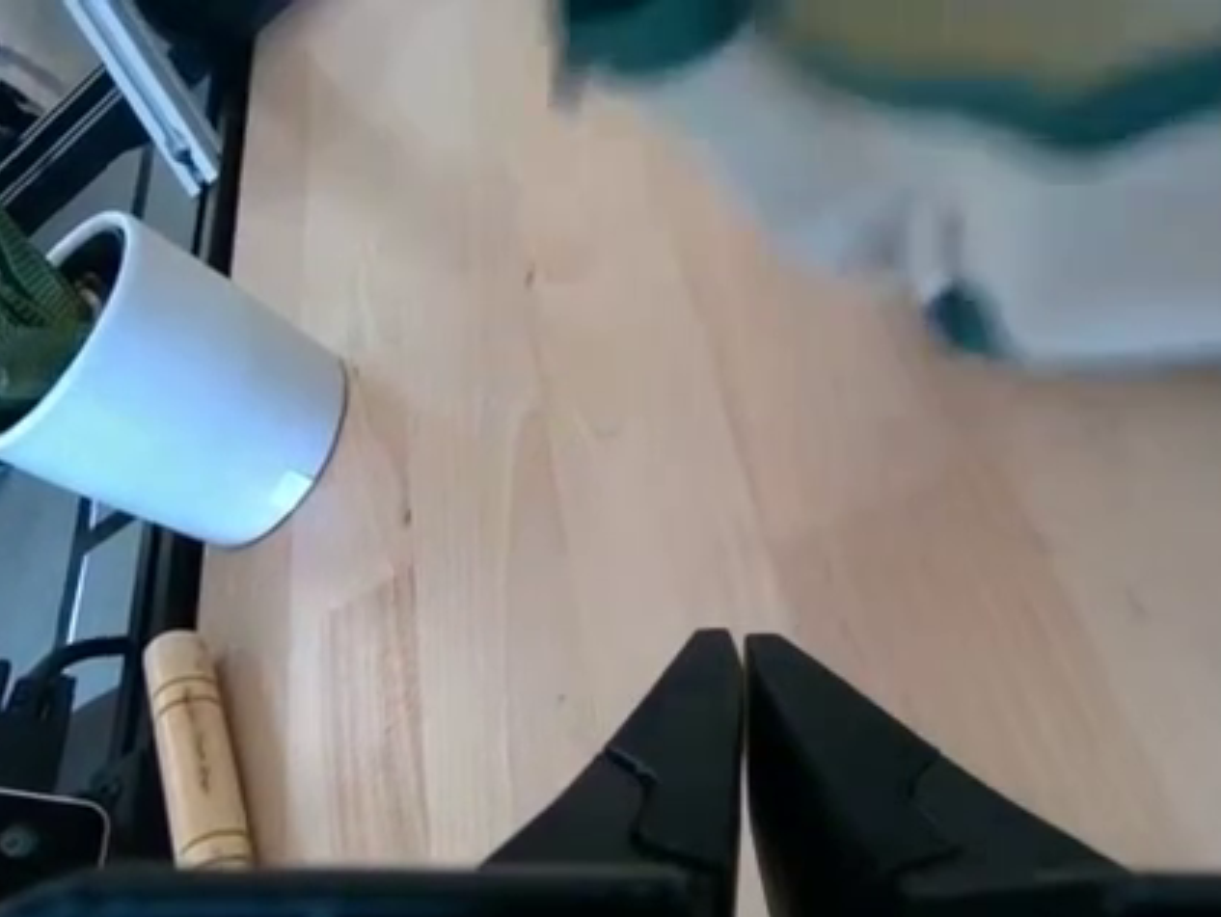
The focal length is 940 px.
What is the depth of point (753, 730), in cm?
8.9
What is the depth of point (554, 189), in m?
0.278
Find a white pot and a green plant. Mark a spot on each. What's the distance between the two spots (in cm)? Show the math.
White pot: at (183, 423), depth ≈ 25.0 cm
Green plant: at (15, 331), depth ≈ 23.8 cm
Gap in the image plane ≈ 4.3 cm
Depth gap = 25.0 - 23.8 = 1.2 cm
Distance = √(gap in the image plane² + depth gap²) = √(4.3² + 1.2²) = 4.5 cm
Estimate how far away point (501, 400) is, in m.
0.250
